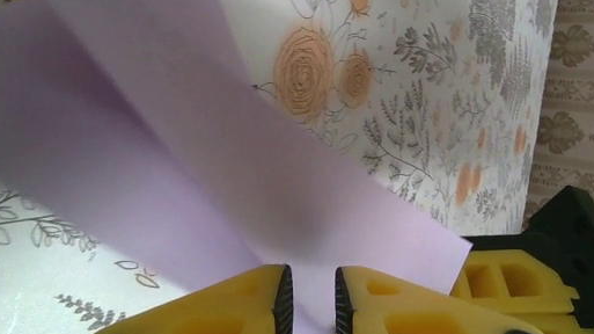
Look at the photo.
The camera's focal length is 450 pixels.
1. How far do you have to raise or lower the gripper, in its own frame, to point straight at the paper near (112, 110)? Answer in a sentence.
The up/down move of the end effector in its own frame that lines it up with the paper near (112, 110) is 2.6 centimetres up.
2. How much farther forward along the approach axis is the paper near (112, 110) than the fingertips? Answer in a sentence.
Along the tool axis, the paper near (112, 110) sits beyond the tool tip by 3.0 centimetres.
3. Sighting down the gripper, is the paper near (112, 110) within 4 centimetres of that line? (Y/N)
N.
